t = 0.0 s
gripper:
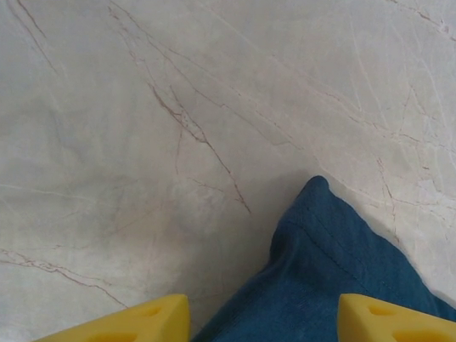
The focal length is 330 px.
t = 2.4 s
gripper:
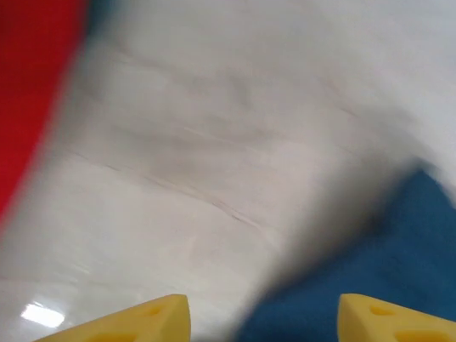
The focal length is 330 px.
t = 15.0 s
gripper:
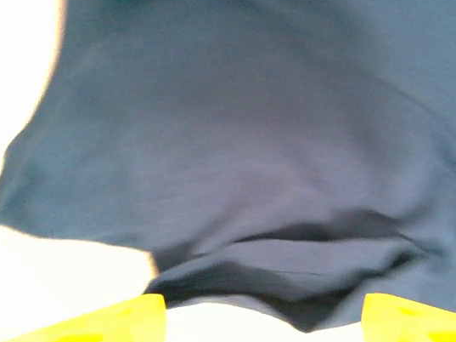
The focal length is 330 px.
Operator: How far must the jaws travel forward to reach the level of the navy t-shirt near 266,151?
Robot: 9.9 centimeters
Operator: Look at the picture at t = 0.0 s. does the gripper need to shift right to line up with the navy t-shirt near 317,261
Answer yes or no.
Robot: Yes
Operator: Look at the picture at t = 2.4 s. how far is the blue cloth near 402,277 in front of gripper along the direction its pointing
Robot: 3.7 centimeters
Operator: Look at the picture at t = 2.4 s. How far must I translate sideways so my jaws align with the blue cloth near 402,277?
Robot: 5.7 centimeters to the right
